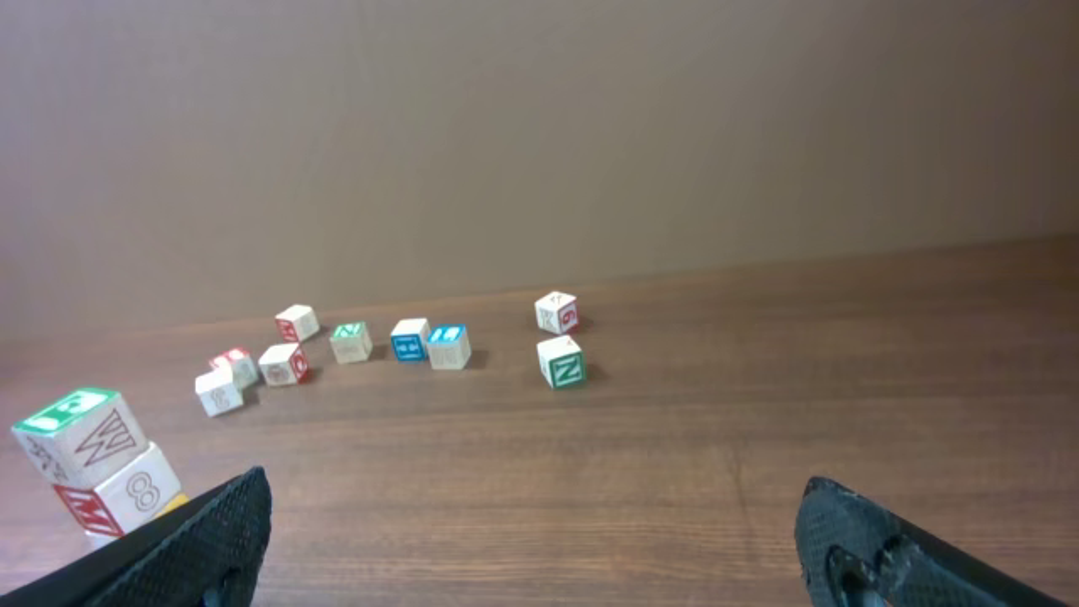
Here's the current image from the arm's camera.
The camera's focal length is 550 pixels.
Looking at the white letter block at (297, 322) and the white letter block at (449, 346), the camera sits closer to the white letter block at (449, 346).
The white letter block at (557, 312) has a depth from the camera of 0.52 meters.
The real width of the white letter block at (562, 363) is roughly 0.03 meters.
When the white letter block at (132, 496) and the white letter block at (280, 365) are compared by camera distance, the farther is the white letter block at (280, 365).
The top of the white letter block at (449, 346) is 0.03 meters above the table.
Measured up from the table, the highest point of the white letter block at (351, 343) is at 0.03 meters.
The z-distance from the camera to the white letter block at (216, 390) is 0.49 meters.
